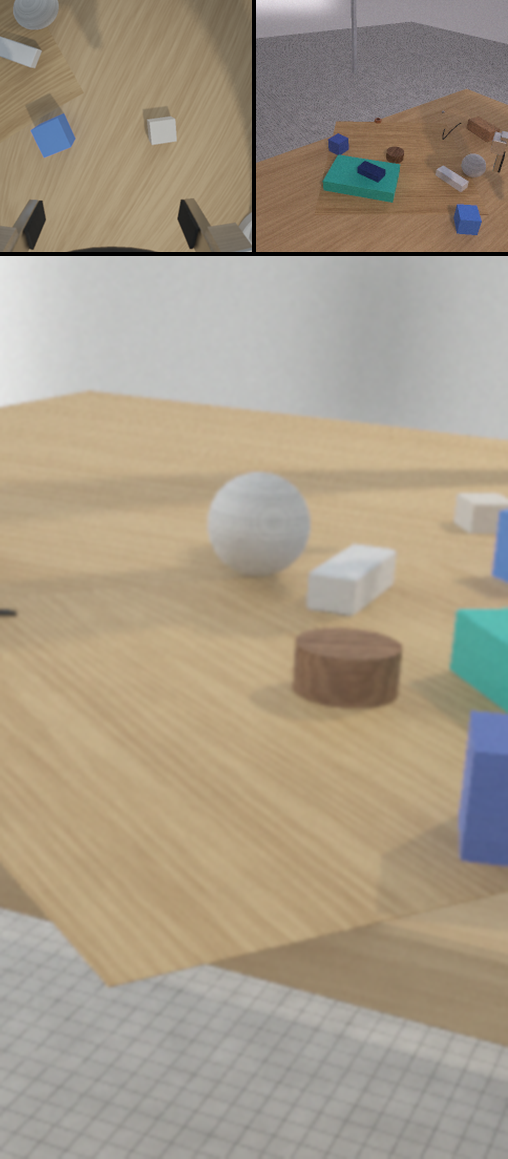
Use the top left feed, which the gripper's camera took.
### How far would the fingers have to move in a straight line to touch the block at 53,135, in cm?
14.4 centimeters

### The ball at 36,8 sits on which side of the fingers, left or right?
left

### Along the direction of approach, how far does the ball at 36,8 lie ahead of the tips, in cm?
11.2 centimeters

